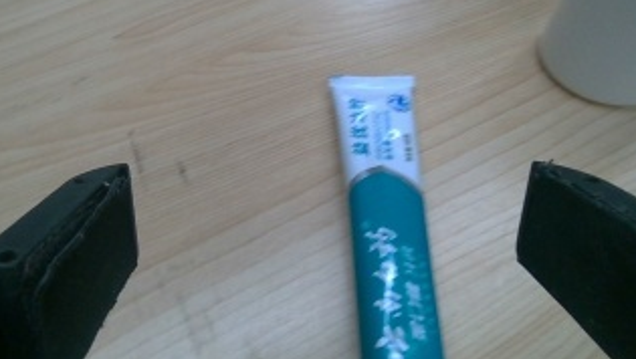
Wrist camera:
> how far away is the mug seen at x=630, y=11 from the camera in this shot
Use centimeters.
Close to 19.7cm.
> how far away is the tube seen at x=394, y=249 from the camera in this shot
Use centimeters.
Close to 18.3cm.
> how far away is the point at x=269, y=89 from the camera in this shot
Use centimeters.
Close to 25.3cm.
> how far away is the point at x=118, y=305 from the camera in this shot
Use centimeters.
Close to 19.5cm.
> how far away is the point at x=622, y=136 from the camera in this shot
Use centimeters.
Close to 23.5cm.
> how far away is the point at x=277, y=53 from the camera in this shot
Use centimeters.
Close to 26.6cm.
